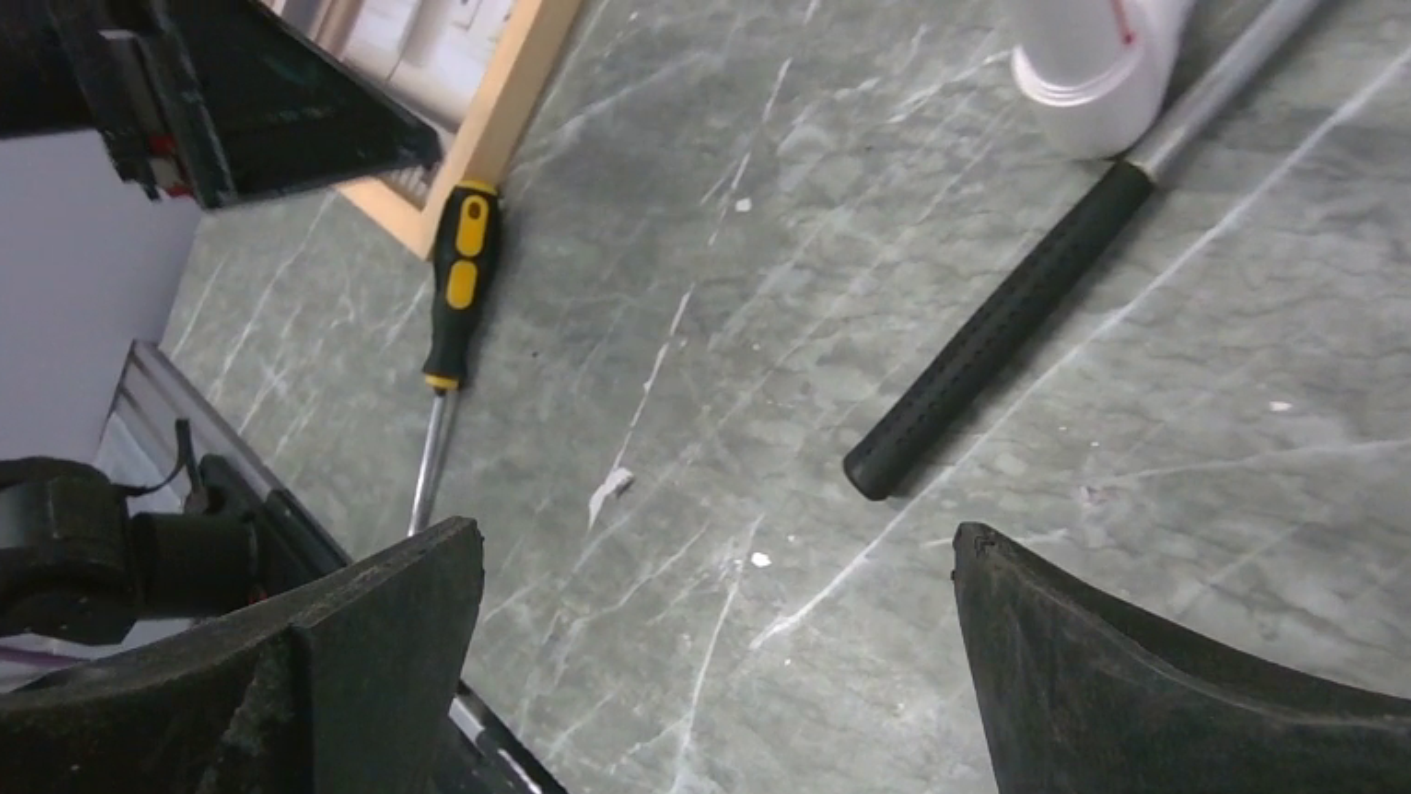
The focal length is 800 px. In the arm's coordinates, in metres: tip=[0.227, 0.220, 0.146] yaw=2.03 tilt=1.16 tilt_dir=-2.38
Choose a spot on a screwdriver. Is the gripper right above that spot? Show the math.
Screwdriver: pixel (468, 234)
Going straight down, the gripper lands at: (966, 561)
Gap right in the picture ≈ -0.226 m
Gap up in the picture ≈ 0.161 m
Picture right, in the arm's axes = (cos(yaw), sin(yaw)) = (cos(2.03), sin(2.03)) = (-0.443, 0.896)
Picture up, in the arm's axes = (-sin(yaw), cos(yaw)) = (-0.896, -0.443)
Move = gap right × picture right + gap up × picture up = -0.226 × (-0.443, 0.896) + 0.161 × (-0.896, -0.443) = (-0.044, -0.274) m
Goal = tip + move = (0.227, 0.220) + (-0.044, -0.274) = (0.183, -0.054) m
Distance to move = √((-0.044)² + (-0.274)²) = 0.278 m
Lined up (within 0.02 m)? 0.278 ≥ 0.02, so no
